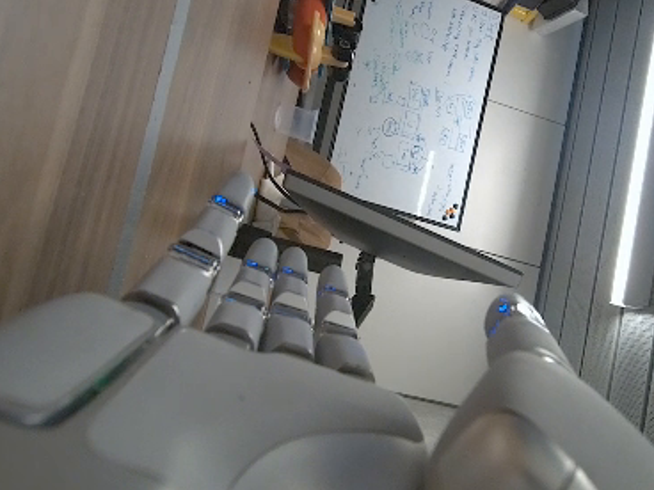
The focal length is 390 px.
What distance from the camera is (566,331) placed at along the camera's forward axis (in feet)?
6.29

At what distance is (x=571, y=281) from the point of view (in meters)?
1.97

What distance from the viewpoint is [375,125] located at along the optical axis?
6.754ft

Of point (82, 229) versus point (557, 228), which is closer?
point (82, 229)

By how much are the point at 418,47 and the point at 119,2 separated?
2137 millimetres

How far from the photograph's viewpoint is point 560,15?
88.30 inches

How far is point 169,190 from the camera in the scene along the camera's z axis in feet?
1.02

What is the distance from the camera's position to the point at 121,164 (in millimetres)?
237

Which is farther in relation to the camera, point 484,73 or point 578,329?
point 484,73

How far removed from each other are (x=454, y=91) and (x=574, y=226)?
95.8 cm

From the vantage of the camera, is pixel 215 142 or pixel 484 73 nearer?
pixel 215 142

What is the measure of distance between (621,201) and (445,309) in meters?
1.02

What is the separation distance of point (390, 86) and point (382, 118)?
15.9 centimetres

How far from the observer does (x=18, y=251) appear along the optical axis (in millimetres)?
173

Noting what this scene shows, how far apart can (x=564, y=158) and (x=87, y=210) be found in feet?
8.60

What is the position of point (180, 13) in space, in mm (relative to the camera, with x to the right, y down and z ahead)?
(-91, -136, 267)

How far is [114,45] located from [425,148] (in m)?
2.00

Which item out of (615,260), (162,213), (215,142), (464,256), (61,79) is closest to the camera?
(61,79)

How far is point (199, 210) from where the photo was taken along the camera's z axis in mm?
393

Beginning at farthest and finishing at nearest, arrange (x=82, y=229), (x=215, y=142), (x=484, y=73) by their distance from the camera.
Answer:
(x=484, y=73), (x=215, y=142), (x=82, y=229)

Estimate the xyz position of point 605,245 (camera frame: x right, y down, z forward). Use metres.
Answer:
(1.371, 0.004, 1.791)

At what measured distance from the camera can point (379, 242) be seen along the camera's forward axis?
57.8cm

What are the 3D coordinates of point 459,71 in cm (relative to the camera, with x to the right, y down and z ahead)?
(72.2, -86.1, 207.8)
